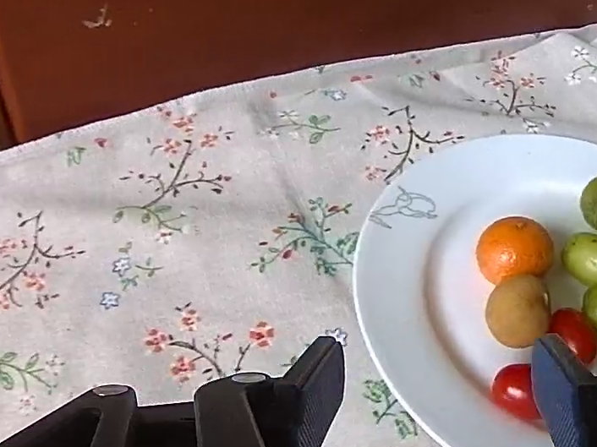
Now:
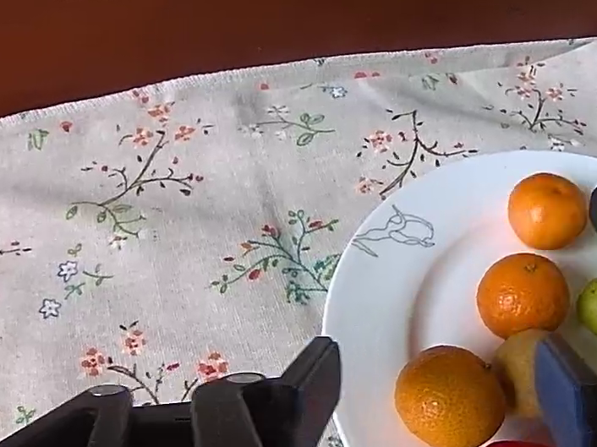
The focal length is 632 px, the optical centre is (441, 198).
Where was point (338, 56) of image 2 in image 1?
[335, 63]
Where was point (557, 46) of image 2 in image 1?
[525, 40]
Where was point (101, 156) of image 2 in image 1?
[137, 166]
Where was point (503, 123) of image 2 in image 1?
[484, 112]
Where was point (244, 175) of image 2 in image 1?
[266, 172]
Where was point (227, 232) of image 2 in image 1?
[258, 221]
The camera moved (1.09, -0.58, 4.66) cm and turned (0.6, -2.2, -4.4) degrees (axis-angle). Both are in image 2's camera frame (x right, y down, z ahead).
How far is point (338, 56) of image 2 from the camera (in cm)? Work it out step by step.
Same point in image 1: (335, 63)
Lens distortion: small
With the camera's turn undone = (335, 63) rotated by (-0.6, 2.2, 4.4) degrees = (370, 64)
Disparity in x = 370 - 338 = 32 px
Pixels from centre = 370 - 441 = -71 px
Depth = (focal length * move right - pixels from centre * move ahead) / disparity = (632 * 1.09 - (-71) * 4.66) / 32 = (688.88 - (-330.86)) / 32 = 1019.74 / 32 = 31.9 cm
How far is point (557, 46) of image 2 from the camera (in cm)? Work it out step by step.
Same point in image 1: (525, 40)
Lens distortion: small
With the camera's turn undone = (525, 40) rotated by (-0.6, 2.2, 4.4) degrees = (561, 54)
Disparity in y = 54 - 46 = 8 px, too small to triangulate
Depth ≈ 36.8 cm
